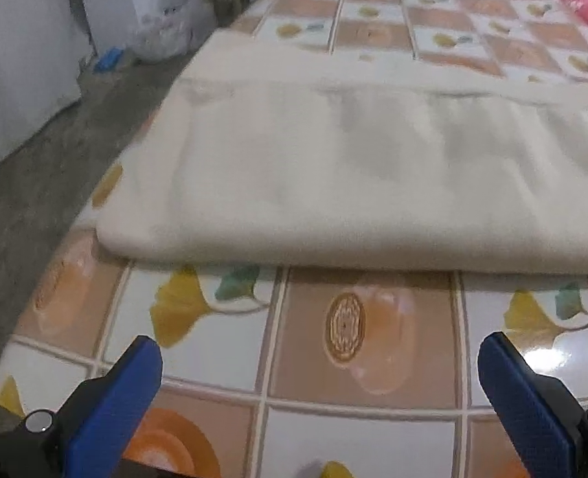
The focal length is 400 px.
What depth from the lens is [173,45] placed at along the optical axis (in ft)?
4.88

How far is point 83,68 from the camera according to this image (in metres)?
1.61

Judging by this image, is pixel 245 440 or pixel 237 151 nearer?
pixel 245 440

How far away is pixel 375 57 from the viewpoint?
1.320 feet

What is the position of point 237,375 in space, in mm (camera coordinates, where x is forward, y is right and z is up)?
(192, -29, -69)

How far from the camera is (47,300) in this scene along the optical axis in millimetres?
225

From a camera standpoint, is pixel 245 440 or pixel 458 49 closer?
pixel 245 440

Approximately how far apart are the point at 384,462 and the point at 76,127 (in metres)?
1.48

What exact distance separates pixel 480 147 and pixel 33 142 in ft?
5.04

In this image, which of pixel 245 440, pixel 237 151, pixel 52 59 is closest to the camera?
pixel 245 440

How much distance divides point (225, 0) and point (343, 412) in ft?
6.15

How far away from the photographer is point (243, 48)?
1.095 ft

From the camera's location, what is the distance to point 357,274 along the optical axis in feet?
0.72

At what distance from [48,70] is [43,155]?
0.36 meters

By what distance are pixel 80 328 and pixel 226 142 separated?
15.5 cm

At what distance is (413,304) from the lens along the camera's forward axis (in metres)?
0.21

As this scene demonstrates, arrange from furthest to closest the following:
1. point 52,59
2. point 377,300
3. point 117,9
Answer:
point 117,9
point 52,59
point 377,300

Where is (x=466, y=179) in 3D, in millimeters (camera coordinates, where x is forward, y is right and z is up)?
(226, 106, 37)

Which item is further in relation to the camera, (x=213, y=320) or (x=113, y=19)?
(x=113, y=19)

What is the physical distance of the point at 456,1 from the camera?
55.2 centimetres

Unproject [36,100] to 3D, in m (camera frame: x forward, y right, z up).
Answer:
(1.213, -0.987, 0.511)

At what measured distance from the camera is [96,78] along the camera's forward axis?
1512 millimetres

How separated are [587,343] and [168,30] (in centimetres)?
173.2
